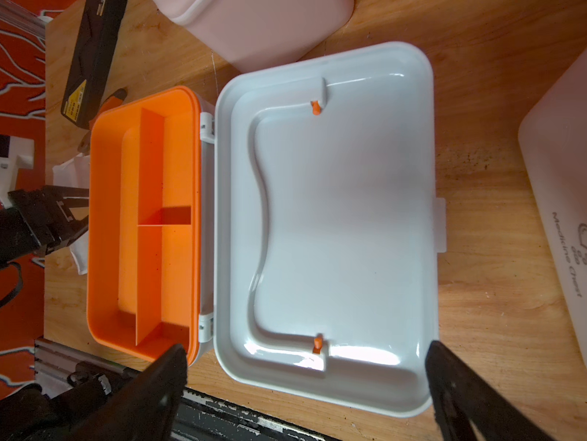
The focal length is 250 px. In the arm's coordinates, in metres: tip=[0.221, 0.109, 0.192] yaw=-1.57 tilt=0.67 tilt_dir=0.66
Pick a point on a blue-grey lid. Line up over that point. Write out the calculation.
Blue-grey lid: at (343, 229)
Spot straight below the gripper: (364, 297)
Offset right in the image ≈ -0.015 m
Offset up in the image ≈ 0.046 m
Image right, in the arm's axes = (cos(yaw), sin(yaw)) = (cos(-1.57), sin(-1.57)) = (0.001, -1.000)
Image up, in the arm's axes = (-sin(yaw), cos(yaw)) = (1.000, 0.001)
Move = offset right × image right + offset up × image up = -0.015 × (0.001, -1.000) + 0.046 × (1.000, 0.001) = (0.046, 0.015) m
Goal = tip + move = (0.221, 0.109) + (0.046, 0.015) = (0.267, 0.124) m
Length of the move = √(0.046² + 0.015²) = 0.048 m
Lined up before moving (within 0.02 m)? 0.048 ≥ 0.02, so no
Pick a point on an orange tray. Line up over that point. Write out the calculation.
Orange tray: at (176, 275)
Spot straight below the gripper: (364, 297)
Offset right in the image ≈ -0.176 m
Offset up in the image ≈ 0.004 m
Image right, in the arm's axes = (cos(yaw), sin(yaw)) = (cos(-1.57), sin(-1.57)) = (0.001, -1.000)
Image up, in the arm's axes = (-sin(yaw), cos(yaw)) = (1.000, 0.001)
Move = offset right × image right + offset up × image up = -0.176 × (0.001, -1.000) + 0.004 × (1.000, 0.001) = (0.004, 0.176) m
Goal = tip + move = (0.221, 0.109) + (0.004, 0.176) = (0.225, 0.285) m
Length of the move = √(0.004² + 0.176²) = 0.176 m
Lined up before moving (within 0.02 m)? 0.176 ≥ 0.02, so no
